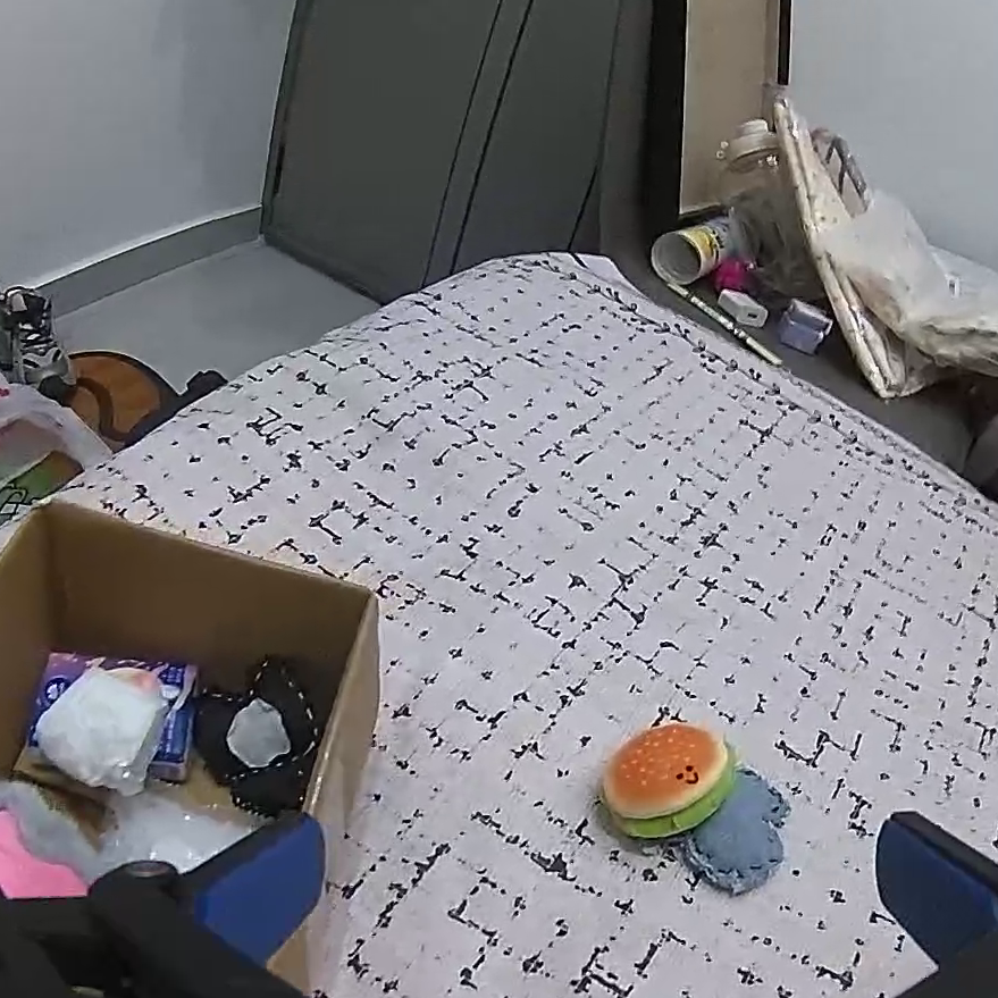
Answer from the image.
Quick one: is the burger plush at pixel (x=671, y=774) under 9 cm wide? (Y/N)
Y.
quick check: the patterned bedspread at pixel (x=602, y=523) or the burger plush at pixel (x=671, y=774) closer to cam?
The burger plush.
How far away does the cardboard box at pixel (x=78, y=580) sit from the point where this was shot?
311 mm.
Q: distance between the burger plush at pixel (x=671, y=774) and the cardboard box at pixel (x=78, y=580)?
270 mm.
